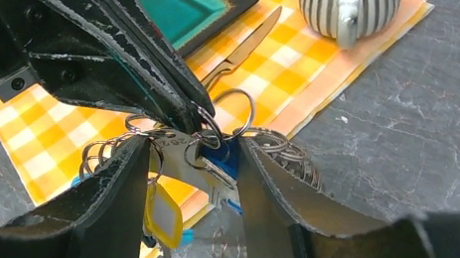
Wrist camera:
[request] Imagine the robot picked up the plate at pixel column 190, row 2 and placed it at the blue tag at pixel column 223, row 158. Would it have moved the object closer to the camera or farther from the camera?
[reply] Closer.
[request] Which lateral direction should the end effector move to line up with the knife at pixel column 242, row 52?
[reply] Right.
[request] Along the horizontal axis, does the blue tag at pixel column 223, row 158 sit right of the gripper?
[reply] Yes.
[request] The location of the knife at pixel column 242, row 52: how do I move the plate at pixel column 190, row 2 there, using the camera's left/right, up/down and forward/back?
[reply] Right by 6.0 cm, down by 7.1 cm and back by 6.6 cm.
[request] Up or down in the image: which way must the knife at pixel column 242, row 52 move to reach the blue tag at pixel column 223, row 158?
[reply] Down.
